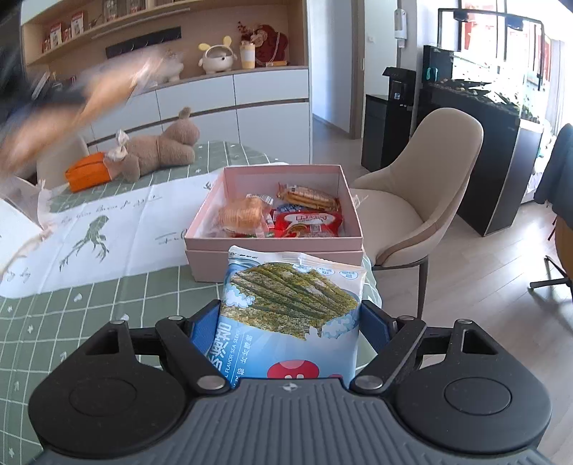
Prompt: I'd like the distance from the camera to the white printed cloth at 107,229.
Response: 0.420 meters

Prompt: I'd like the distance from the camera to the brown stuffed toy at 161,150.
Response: 0.579 meters

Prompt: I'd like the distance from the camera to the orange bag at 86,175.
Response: 0.556 meters

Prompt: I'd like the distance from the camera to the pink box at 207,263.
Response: 0.297 meters

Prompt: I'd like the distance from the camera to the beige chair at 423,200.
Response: 0.935 meters

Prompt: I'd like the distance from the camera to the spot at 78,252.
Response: 0.370 meters

